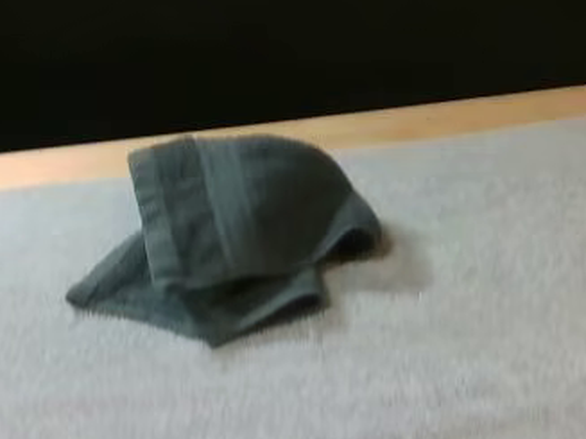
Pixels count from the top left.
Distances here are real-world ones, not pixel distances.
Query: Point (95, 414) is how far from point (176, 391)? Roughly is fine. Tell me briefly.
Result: Just about 0.05 metres.
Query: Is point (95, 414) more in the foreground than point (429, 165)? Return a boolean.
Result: True
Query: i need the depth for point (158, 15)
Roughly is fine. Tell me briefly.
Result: Depth: 1.26 metres.
